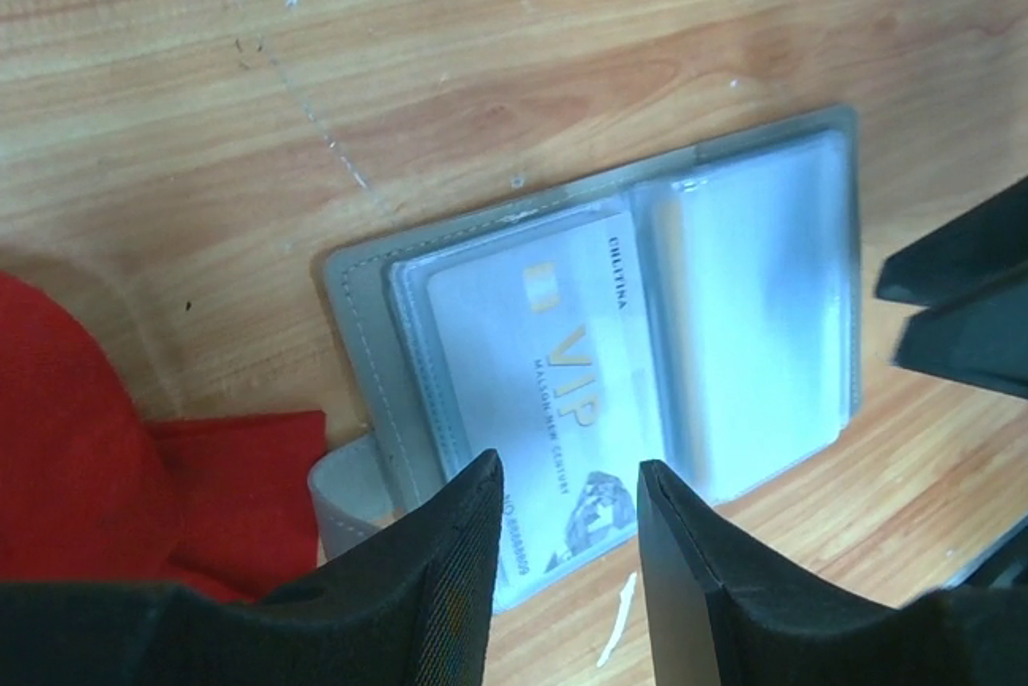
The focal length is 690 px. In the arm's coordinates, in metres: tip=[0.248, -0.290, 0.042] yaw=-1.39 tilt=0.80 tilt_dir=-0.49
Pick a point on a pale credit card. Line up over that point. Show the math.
Pale credit card: pixel (539, 350)
Where the gripper would land: (524, 442)
Error right in the image ≈ 0.003 m
Error up in the image ≈ 0.023 m
Image right, in the arm's axes = (cos(yaw), sin(yaw)) = (cos(-1.39), sin(-1.39)) = (0.180, -0.984)
Image up, in the arm's axes = (-sin(yaw), cos(yaw)) = (0.984, 0.180)
Move = error right × image right + error up × image up = 0.003 × (0.180, -0.984) + 0.023 × (0.984, 0.180) = (0.023, 0.001) m
Target = tip + move = (0.248, -0.290) + (0.023, 0.001) = (0.271, -0.289) m
Distance to move = √(0.023² + 0.001²) = 0.023 m
Lined up before moving (within 0.02 m)? 0.023 ≥ 0.02, so no
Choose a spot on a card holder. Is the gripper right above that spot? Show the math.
Card holder: pixel (357, 317)
Where the gripper would land: (524, 442)
Error right in the image ≈ -0.037 m
Error up in the image ≈ 0.033 m
Image right, in the arm's axes = (cos(yaw), sin(yaw)) = (cos(-1.39), sin(-1.39)) = (0.180, -0.984)
Image up, in the arm's axes = (-sin(yaw), cos(yaw)) = (0.984, 0.180)
Move = error right × image right + error up × image up = -0.037 × (0.180, -0.984) + 0.033 × (0.984, 0.180) = (0.026, 0.042) m
Target = tip + move = (0.248, -0.290) + (0.026, 0.042) = (0.274, -0.248) m
Distance to move = √(0.026² + 0.042²) = 0.049 m
Lined up (within 0.02 m)? 0.049 ≥ 0.02, so no
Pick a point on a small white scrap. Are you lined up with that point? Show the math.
Small white scrap: pixel (621, 618)
Where the gripper would land: (524, 442)
Error right in the image ≈ 0.042 m
Error up in the image ≈ -0.072 m
Image right, in the arm's axes = (cos(yaw), sin(yaw)) = (cos(-1.39), sin(-1.39)) = (0.180, -0.984)
Image up, in the arm's axes = (-sin(yaw), cos(yaw)) = (0.984, 0.180)
Move = error right × image right + error up × image up = 0.042 × (0.180, -0.984) + (-0.072) × (0.984, 0.180) = (-0.063, -0.054) m
Target = tip + move = (0.248, -0.290) + (-0.063, -0.054) = (0.185, -0.344) m
Distance to move = √((-0.063)² + (-0.054)²) = 0.083 m
Lined up (within 0.02 m)? 0.083 ≥ 0.02, so no
